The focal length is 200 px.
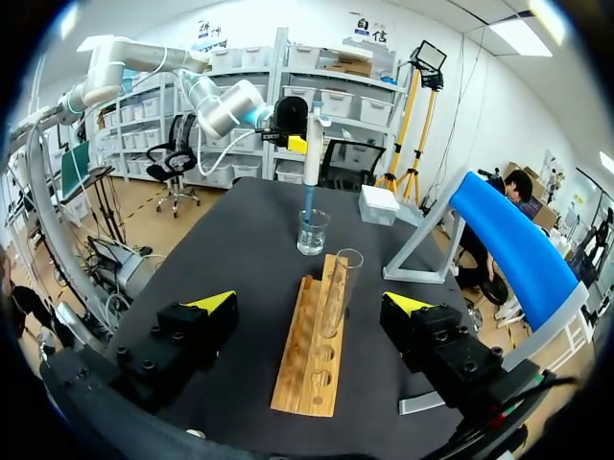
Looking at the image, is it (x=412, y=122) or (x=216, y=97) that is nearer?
(x=216, y=97)

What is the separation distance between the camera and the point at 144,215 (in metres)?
1.63

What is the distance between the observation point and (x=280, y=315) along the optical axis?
0.31 meters

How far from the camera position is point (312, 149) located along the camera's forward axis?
0.31 metres

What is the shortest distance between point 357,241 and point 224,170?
1868 mm

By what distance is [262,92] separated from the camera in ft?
5.02

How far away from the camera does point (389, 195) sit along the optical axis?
609mm

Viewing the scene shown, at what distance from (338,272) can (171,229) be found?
1897 millimetres

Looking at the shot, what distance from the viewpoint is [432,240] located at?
21.56 inches

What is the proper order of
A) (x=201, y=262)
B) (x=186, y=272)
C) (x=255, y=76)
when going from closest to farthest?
(x=186, y=272), (x=201, y=262), (x=255, y=76)

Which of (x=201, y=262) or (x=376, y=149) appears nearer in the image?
(x=201, y=262)

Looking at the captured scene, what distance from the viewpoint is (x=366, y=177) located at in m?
1.54

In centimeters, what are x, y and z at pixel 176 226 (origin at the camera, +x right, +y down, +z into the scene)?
(-124.8, 2.6, 157.5)

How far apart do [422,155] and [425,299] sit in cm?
228.8

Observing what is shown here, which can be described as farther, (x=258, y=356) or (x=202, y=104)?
(x=202, y=104)

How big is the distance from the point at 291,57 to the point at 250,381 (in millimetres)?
1993

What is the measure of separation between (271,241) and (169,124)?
2.45 metres

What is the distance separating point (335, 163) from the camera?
144.6 cm

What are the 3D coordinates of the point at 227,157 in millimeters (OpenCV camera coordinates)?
(-983, -784, 2166)

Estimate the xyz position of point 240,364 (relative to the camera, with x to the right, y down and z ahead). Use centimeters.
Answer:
(-10.1, 20.2, 22.6)

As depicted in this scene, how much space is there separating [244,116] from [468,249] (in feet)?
5.83

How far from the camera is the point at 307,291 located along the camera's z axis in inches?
13.45

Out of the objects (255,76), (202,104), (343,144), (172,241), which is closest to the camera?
(202,104)
